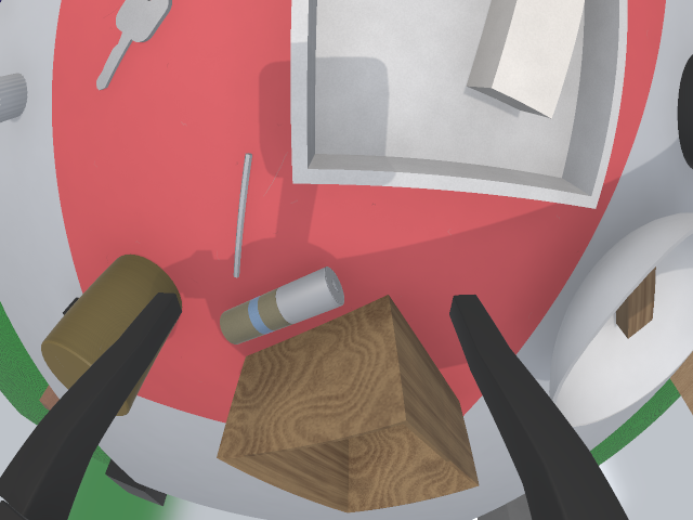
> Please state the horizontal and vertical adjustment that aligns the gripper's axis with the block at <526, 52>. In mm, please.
Right: 77 mm; up: 93 mm
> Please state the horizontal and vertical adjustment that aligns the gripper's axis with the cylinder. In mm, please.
Left: 102 mm; down: 13 mm
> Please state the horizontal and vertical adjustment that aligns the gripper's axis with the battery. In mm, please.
Left: 18 mm; down: 25 mm
